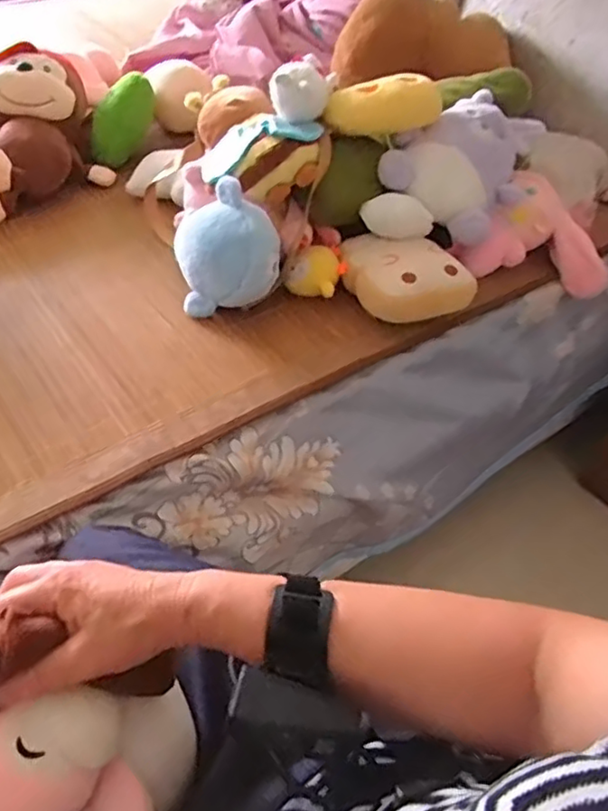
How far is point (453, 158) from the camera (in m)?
0.860
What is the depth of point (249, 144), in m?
0.841
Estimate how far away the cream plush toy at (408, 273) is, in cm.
86.2
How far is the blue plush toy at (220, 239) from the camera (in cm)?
83.8
